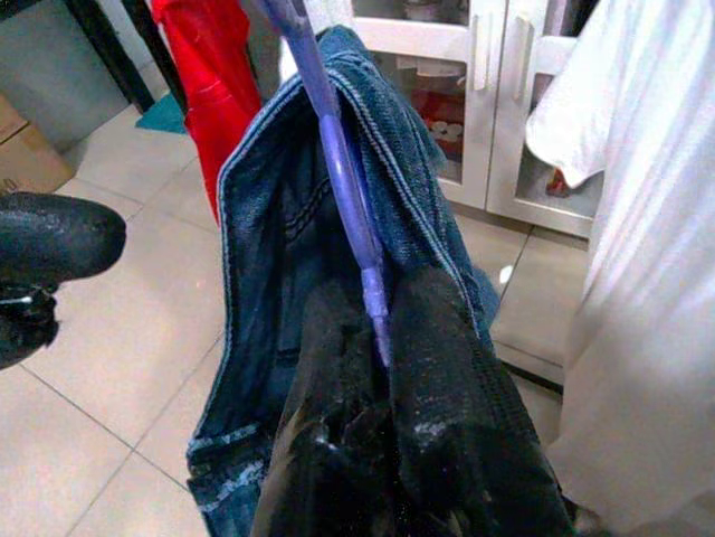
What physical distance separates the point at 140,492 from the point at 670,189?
2.867 feet

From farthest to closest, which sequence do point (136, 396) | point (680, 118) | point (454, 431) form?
point (136, 396) > point (680, 118) > point (454, 431)

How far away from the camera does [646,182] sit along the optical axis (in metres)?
0.350

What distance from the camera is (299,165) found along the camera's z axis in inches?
4.69

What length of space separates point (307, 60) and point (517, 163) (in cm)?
82.9

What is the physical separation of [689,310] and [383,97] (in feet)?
0.986

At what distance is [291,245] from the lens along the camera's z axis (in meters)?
0.131

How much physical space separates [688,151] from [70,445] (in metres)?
0.983

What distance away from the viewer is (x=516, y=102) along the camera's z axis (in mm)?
745

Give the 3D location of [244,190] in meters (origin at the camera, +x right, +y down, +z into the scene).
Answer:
(-0.029, -0.018, 0.114)

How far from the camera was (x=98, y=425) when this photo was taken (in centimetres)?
82.8

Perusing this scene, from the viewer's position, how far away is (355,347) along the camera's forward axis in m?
0.070

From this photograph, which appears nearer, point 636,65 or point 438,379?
point 438,379

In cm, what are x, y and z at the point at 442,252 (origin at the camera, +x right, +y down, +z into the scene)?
(1.9, -0.2, 10.0)

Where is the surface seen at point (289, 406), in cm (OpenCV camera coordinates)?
(-1.0, 2.1, 6.4)

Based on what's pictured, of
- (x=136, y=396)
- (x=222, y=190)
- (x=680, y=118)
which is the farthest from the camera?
(x=136, y=396)

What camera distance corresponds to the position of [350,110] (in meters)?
0.096

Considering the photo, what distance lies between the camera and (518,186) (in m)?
0.926

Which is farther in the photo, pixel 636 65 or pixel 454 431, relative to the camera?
pixel 636 65

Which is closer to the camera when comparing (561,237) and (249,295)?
(249,295)

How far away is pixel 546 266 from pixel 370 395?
1004 mm

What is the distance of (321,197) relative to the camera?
126mm

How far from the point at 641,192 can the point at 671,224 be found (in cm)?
4.2
